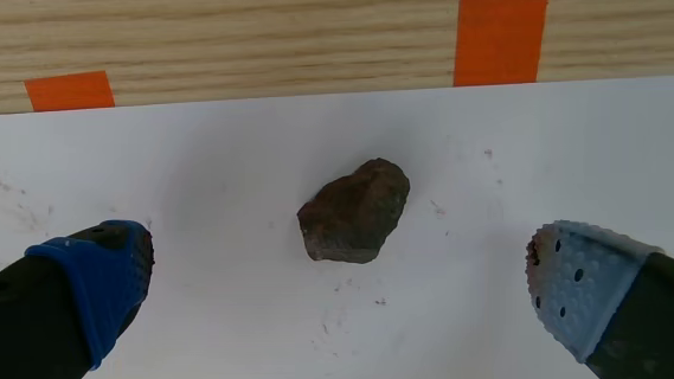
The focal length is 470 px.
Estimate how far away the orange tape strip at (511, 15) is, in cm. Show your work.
True size ≈ 2.0 cm
Edges: (459, 12), (544, 18)
Apparent size = √((544 − 459)² + (18 − 12)²) = 85 px
Depth = focal length × true size ÷ apparent size = 470 × 2.0 ÷ 85 = 11.1 cm
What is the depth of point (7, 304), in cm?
6.9
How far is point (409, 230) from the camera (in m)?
0.126
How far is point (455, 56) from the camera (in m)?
0.109
